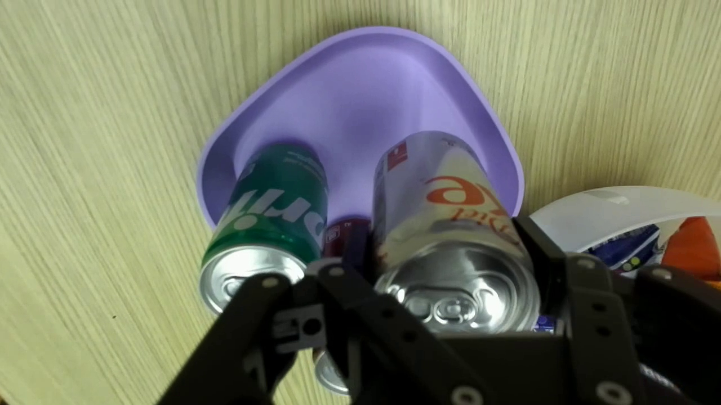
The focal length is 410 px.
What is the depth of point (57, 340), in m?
0.343
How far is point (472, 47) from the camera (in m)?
0.247
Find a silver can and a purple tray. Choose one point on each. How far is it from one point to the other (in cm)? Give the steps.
Silver can: at (454, 259), depth ≈ 12.7 cm
Purple tray: at (376, 88), depth ≈ 25.2 cm
Gap across the image ≈ 8.9 cm
Depth gap = 25.2 - 12.7 = 12.5 cm
Straight-line distance = sqrt(gap across the image^2 + depth gap^2) = sqrt(8.9^2 + 12.5^2) = 15.3 cm
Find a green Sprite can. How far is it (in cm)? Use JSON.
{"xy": [266, 241], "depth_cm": 17.8}
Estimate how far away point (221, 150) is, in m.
0.252
